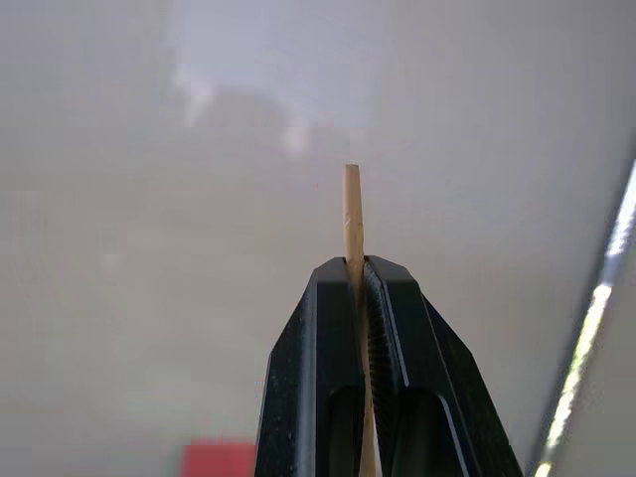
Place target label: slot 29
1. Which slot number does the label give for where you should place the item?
The label says slot 29.
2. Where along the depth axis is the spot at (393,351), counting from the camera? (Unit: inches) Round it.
3
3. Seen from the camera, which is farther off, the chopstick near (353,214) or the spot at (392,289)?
chopstick near (353,214)
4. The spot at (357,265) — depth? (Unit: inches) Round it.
4
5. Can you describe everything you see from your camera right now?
My black gripper jaws are closed around a thin, light brown wooden stick that points away from me. Behind it is a shiny greyish surface with soft reflections, with a red patch at the bottom edge. A bright strip runs diagonally along the right side.
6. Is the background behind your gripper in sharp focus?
No, the background is blurry, while the gripper's jaws look much sharper.
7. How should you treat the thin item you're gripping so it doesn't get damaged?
Hold it with a gentle, steady grip and avoid bending it, since a thin wooden stick could snap.
